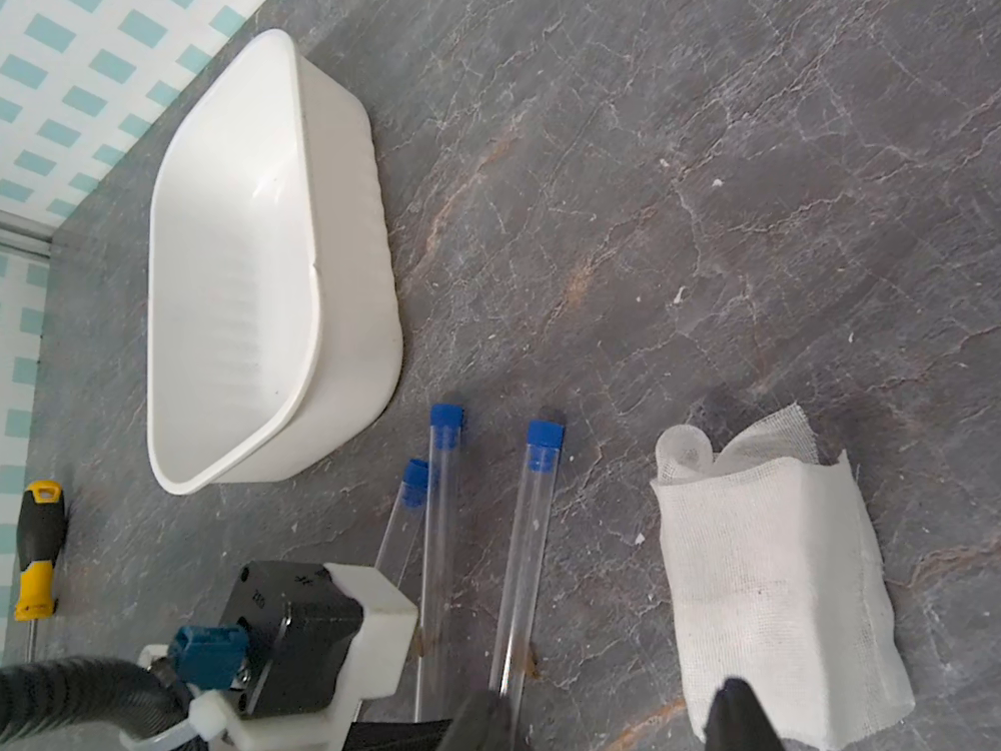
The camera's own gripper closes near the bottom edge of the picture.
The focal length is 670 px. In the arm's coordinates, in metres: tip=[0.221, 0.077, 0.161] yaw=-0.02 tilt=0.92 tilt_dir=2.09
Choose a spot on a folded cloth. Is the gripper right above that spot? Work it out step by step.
Folded cloth: at (777, 591)
Going straight down, the gripper lands at: (850, 659)
Offset right in the image: about -0.016 m
Offset up in the image: about 0.017 m
Image right, in the arm's axes = (cos(yaw), sin(yaw)) = (cos(-0.02), sin(-0.02)) = (1.000, -0.020)
Image up, in the arm's axes = (-sin(yaw), cos(yaw)) = (0.020, 1.000)
Move = offset right * image right + offset up * image up = -0.016 * (1.000, -0.020) + 0.017 * (0.020, 1.000) = (-0.016, 0.017) m
Goal = tip + move = (0.221, 0.077) + (-0.016, 0.017) = (0.205, 0.094) m
Distance to move = sqrt((-0.016)^2 + 0.017^2) = 0.023 m
Lined up (within 0.02 m)? 0.023 >= 0.02, so no
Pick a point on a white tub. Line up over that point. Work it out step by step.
White tub: at (350, 246)
Going straight down, the gripper lands at: (850, 659)
Offset right in the image: about -0.239 m
Offset up in the image: about 0.176 m
Image right, in the arm's axes = (cos(yaw), sin(yaw)) = (cos(-0.02), sin(-0.02)) = (1.000, -0.020)
Image up, in the arm's axes = (-sin(yaw), cos(yaw)) = (0.020, 1.000)
Move = offset right * image right + offset up * image up = -0.239 * (1.000, -0.020) + 0.176 * (0.020, 1.000) = (-0.235, 0.181) m
Goal = tip + move = (0.221, 0.077) + (-0.235, 0.181) = (-0.014, 0.258) m
Distance to move = sqrt((-0.235)^2 + 0.181^2) = 0.297 m
Lined up already (within 0.02 m)? 0.297 >= 0.02, so no
